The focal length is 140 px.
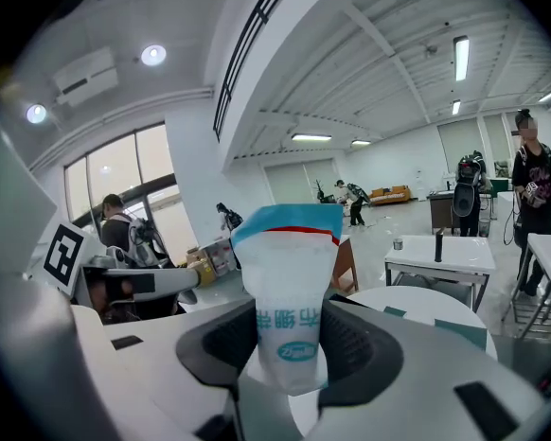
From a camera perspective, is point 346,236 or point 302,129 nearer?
point 346,236

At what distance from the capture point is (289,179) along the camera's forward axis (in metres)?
4.92

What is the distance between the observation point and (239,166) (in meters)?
4.10

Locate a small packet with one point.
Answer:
(288, 298)

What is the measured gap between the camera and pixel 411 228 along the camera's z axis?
2.50m

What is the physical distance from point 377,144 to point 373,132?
1.10 m

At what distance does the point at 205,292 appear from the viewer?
2500mm

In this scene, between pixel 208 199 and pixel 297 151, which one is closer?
pixel 208 199

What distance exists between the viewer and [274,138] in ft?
11.27

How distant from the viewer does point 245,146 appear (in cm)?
339.4

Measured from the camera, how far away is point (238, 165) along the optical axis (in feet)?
13.42

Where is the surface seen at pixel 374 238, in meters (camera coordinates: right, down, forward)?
(2.242, 0.398, 2.821)

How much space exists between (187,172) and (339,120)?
13.628 ft

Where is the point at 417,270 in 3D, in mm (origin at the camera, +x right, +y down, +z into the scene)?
(891, 301, 625)

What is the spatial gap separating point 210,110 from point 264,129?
2359mm

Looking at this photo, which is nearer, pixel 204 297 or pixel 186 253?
pixel 204 297

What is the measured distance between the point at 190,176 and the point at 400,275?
4.56 m

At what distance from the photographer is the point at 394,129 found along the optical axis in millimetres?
3858
